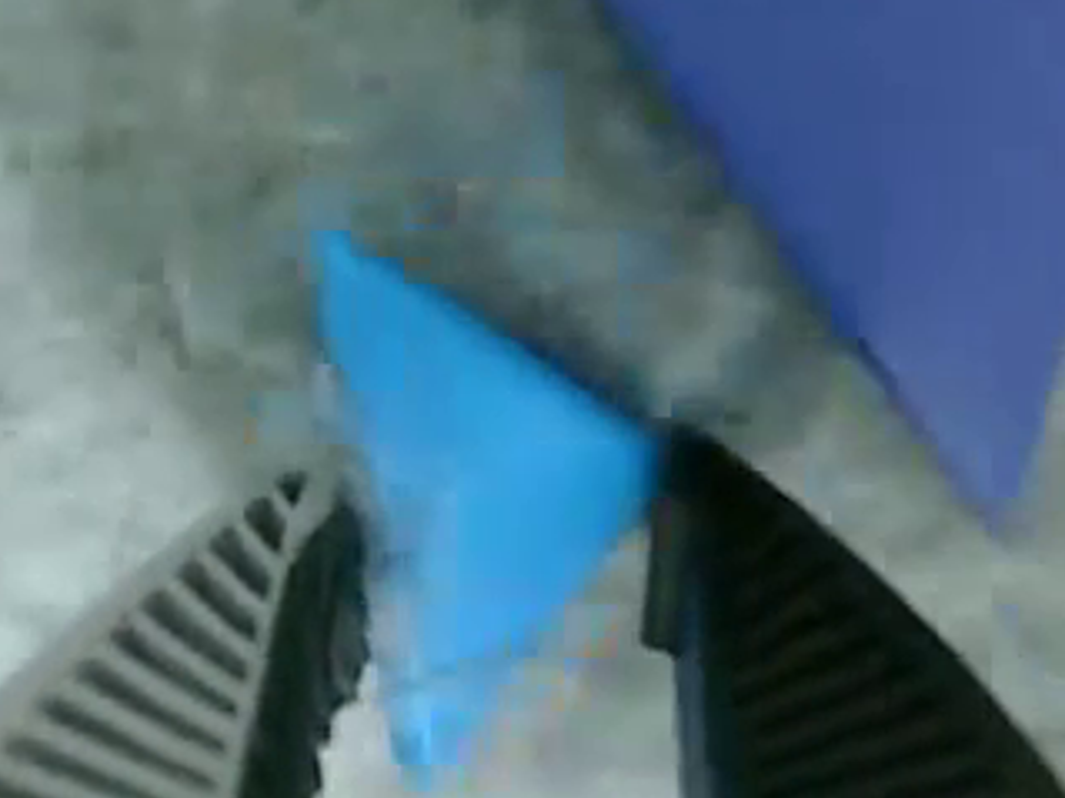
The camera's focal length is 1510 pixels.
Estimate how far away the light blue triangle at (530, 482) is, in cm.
11.8
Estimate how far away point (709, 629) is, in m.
0.101
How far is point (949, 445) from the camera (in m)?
0.112
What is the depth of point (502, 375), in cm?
11.2
